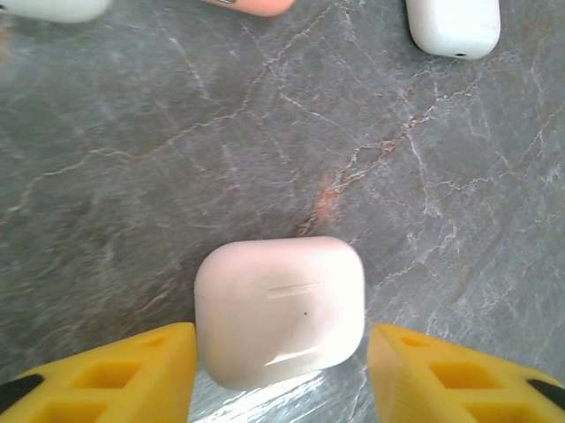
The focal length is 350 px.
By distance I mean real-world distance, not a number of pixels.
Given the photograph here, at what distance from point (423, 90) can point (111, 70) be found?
0.14 m

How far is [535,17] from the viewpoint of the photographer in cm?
24.5

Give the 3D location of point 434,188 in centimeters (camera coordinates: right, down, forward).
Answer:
(7.9, -1.2, 17.5)

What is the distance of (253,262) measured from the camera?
0.330ft

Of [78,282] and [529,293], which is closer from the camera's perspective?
[78,282]

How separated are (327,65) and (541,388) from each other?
12.7cm

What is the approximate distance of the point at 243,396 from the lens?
116 millimetres

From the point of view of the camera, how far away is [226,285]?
0.315ft

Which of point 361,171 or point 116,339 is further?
point 361,171

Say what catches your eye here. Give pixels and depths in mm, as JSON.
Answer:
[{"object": "closed white charging case", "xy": [279, 310], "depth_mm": 101}]

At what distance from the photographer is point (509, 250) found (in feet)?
0.68

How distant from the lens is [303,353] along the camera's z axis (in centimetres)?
10.5

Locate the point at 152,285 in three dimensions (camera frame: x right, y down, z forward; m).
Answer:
(-0.038, 0.022, 0.104)

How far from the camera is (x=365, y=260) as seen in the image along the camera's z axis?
148 mm

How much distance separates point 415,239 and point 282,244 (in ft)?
0.28

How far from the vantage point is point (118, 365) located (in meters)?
0.07

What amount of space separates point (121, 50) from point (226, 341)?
0.09m

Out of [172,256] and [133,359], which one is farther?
[172,256]
